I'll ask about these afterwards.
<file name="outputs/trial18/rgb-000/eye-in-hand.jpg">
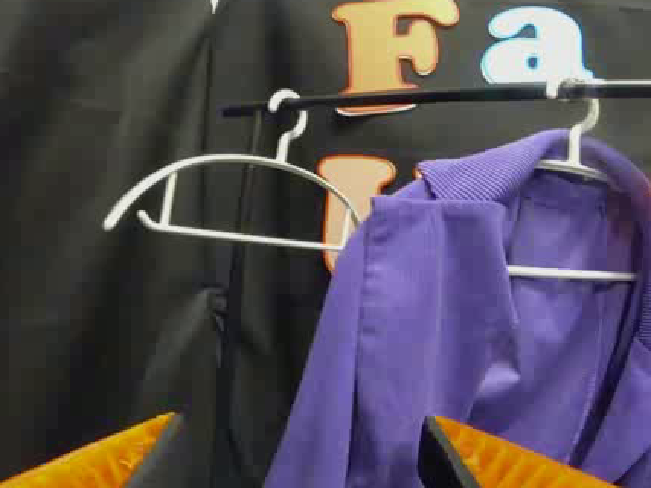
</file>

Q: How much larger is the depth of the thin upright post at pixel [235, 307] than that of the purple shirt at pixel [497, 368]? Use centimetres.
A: about 19.2 cm
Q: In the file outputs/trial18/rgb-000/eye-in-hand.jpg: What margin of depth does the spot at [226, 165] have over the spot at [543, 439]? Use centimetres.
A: about 64.6 cm
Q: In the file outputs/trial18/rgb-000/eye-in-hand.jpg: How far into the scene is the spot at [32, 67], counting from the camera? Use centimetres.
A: about 53.5 cm
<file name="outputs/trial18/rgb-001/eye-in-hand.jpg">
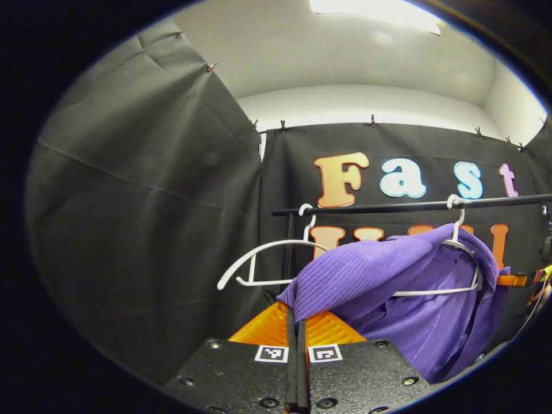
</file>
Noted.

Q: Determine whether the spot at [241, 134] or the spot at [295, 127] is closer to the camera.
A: the spot at [241, 134]
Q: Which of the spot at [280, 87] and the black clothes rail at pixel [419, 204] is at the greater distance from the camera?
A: the spot at [280, 87]
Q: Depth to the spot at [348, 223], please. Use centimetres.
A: about 74.0 cm
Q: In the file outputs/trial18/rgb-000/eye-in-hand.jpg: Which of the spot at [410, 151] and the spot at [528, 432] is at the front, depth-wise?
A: the spot at [528, 432]
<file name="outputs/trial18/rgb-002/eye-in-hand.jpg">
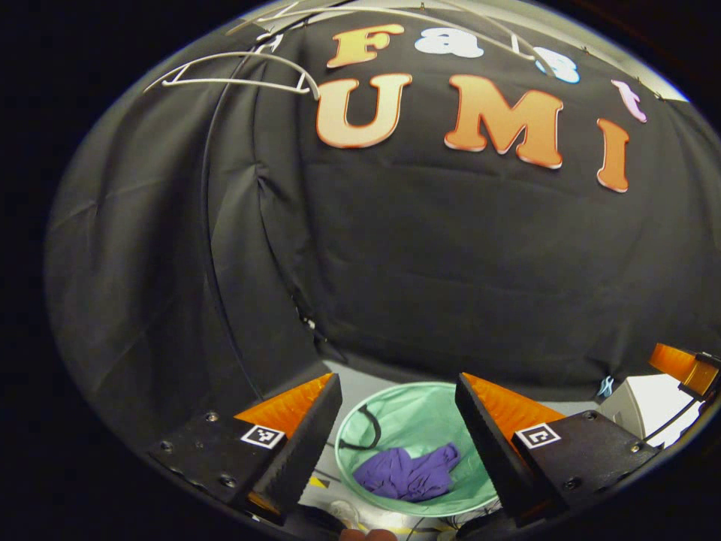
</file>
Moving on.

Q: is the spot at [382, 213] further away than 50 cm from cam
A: yes
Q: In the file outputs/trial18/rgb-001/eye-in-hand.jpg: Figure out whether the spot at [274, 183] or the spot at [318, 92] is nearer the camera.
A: the spot at [274, 183]
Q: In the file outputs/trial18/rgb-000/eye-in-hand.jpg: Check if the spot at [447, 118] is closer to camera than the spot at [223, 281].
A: yes
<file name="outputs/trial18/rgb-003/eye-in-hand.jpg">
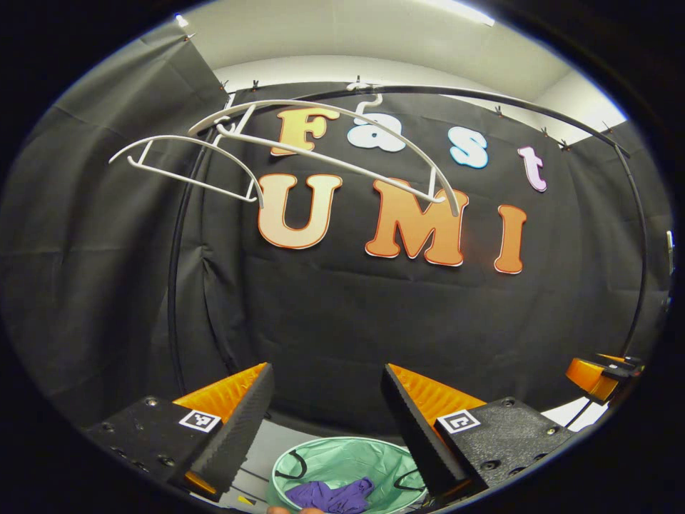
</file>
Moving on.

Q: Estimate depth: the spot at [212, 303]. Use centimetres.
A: about 77.2 cm
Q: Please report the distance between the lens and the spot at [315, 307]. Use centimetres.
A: about 77.4 cm
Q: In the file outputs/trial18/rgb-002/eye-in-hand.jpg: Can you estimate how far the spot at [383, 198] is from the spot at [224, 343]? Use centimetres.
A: about 73.2 cm
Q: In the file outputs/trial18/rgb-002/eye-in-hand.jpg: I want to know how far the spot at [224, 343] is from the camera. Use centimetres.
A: about 67.6 cm
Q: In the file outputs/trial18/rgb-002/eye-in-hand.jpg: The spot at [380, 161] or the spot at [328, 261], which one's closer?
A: the spot at [380, 161]
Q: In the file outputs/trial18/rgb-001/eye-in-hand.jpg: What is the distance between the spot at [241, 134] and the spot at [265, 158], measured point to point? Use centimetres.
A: about 24.2 cm
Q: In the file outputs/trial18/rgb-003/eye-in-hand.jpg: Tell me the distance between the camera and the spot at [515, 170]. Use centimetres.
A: about 69.1 cm
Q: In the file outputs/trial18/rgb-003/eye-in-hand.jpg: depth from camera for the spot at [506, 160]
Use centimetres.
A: about 70.9 cm
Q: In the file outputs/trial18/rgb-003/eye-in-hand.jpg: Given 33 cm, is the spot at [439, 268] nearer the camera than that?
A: no
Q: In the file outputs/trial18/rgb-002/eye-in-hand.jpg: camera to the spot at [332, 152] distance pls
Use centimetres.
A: about 68.4 cm
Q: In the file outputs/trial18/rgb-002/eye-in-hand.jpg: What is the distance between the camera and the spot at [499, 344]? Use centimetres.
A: about 70.8 cm
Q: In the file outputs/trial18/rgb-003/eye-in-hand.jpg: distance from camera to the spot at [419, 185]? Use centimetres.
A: about 72.5 cm
